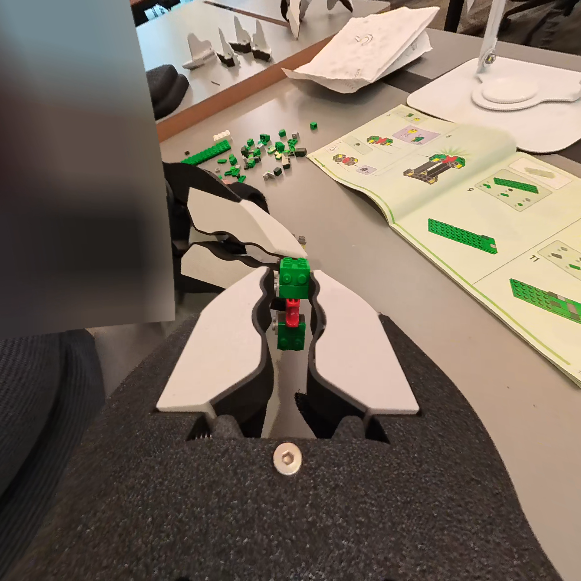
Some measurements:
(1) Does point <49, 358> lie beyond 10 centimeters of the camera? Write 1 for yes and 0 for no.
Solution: 1
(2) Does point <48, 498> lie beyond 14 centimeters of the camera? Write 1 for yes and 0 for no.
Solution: 1
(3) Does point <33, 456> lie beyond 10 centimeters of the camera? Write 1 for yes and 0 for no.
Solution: 1
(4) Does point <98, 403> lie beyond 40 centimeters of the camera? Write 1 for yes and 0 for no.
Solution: 0
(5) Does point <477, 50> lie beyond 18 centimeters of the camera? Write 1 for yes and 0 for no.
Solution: 1
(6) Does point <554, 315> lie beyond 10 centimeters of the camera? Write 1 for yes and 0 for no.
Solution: 1
